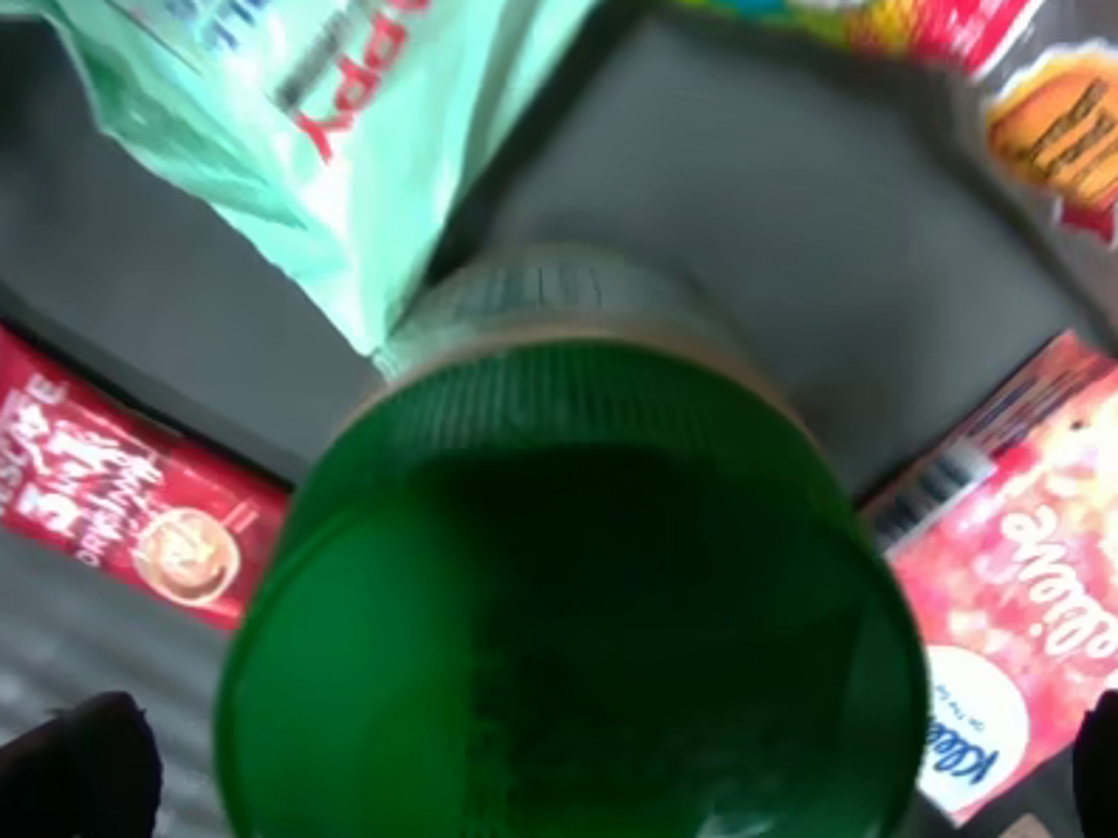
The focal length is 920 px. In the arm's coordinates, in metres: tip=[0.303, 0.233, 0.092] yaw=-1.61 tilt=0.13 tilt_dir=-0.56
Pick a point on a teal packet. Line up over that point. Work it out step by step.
Teal packet: at (314, 46)
Going straight down, the gripper lands at: (617, 741)
Error right in the image: about -0.035 m
Error up in the image: about 0.069 m
Image right, in the arm's axes = (cos(yaw), sin(yaw)) = (cos(-1.61), sin(-1.61)) = (-0.039, -0.999)
Image up, in the arm's axes = (-sin(yaw), cos(yaw)) = (0.999, -0.039)
Move = error right * image right + error up * image up = -0.035 * (-0.039, -0.999) + 0.069 * (0.999, -0.039) = (0.070, 0.032) m
New position = tip + move = (0.303, 0.233) + (0.070, 0.032) = (0.373, 0.265) m
Length of the move = sqrt(0.070^2 + 0.032^2) = 0.077 m
Lined up already (within 0.02 m)? 0.077 >= 0.02, so no
